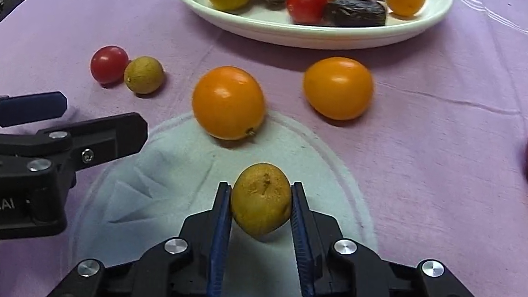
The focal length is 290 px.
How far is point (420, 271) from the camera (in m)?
0.064
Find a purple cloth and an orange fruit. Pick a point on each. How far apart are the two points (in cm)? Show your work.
Purple cloth: at (434, 157), depth ≈ 14.2 cm
Orange fruit: at (226, 99), depth ≈ 14.2 cm
Gap in the image plane ≈ 11.8 cm
Depth gap = 14.2 − 14.2 = 0.0 cm
Distance = √(gap in the image plane² + depth gap²) = √(11.8² + 0.0²) = 11.8 cm
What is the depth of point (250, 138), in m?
0.160
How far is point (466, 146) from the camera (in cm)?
14.3
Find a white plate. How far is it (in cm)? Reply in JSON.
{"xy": [258, 22], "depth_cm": 16.4}
